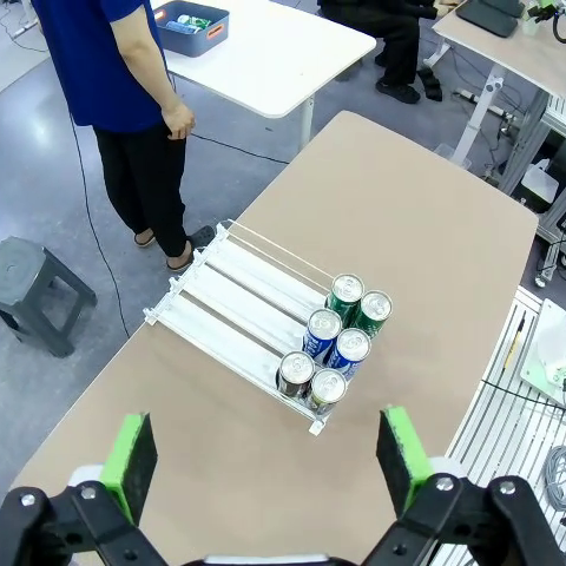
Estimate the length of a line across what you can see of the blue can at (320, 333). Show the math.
Real span ~ 4.6 cm
Edge pixels: (307, 326), (334, 341)
Span in pixels = sqrt((334 - 307)**2 + (341 - 326)**2) = 31 px
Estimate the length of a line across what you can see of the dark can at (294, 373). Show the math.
Real span ~ 4.9 cm
Edge pixels: (278, 367), (309, 379)
Span in pixels = sqrt((309 - 278)**2 + (379 - 367)**2) = 33 px
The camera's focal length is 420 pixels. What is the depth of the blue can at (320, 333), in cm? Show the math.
Depth = focal length * real span / span in pixels = 420 * 4.6 / 31 = 62.3 cm
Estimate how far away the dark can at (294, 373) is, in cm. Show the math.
Depth = focal length * real span / span in pixels = 420 * 4.9 / 33 = 62.4 cm
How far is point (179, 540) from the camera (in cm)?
61.2
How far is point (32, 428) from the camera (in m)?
1.542
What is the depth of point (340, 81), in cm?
242.9
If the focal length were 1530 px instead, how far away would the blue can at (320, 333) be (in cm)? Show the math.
Depth = focal length * real span / span in pixels = 1530 * 4.6 / 31 = 227.0 cm
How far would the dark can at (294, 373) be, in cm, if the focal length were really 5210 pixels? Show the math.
Depth = focal length * real span / span in pixels = 5210 * 4.9 / 33 = 773.6 cm
